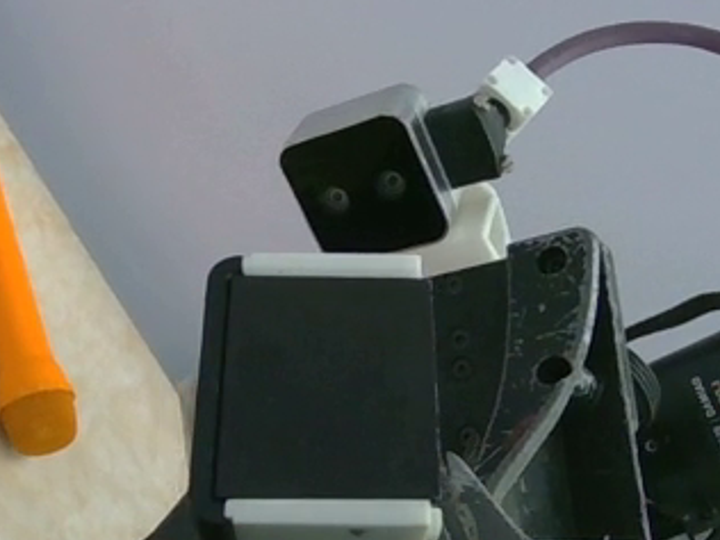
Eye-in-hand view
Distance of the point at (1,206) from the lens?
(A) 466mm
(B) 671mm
B
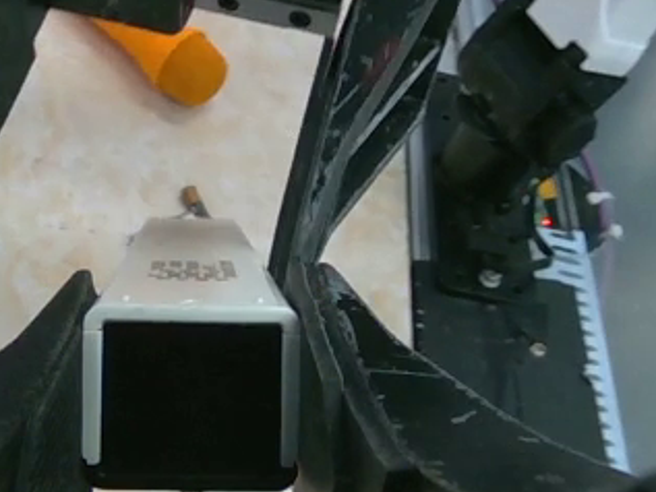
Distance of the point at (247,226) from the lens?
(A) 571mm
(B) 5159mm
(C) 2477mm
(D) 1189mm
A
